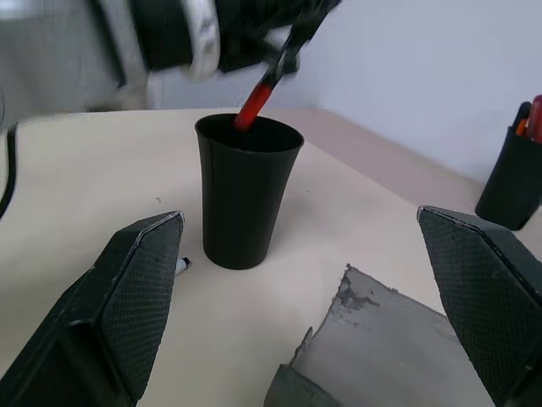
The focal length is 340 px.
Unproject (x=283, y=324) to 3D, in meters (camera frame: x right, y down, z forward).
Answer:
(0.012, 0.086, 0.236)

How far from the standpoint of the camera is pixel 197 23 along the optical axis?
0.139 meters

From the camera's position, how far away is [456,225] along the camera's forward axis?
82 millimetres

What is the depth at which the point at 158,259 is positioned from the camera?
82 mm

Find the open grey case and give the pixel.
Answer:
(381,339)

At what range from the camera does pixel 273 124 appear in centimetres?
27.1

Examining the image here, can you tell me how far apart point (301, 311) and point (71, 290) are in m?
0.208

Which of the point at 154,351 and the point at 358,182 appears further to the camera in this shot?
the point at 358,182

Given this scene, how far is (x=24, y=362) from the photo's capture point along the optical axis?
0.051 m

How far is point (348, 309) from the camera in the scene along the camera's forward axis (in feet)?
0.827

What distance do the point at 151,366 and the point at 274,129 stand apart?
8.74 inches

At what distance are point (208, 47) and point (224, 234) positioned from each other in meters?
0.150

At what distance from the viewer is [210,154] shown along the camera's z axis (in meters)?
0.225

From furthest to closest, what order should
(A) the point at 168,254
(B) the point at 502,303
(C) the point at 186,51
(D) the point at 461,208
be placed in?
(D) the point at 461,208 → (C) the point at 186,51 → (A) the point at 168,254 → (B) the point at 502,303

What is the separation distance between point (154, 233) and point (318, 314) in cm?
19.6

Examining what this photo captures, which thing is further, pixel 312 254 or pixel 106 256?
pixel 312 254

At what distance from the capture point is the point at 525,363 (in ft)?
0.200

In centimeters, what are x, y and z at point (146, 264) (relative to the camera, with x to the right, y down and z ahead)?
(-2.7, 1.4, 7.4)
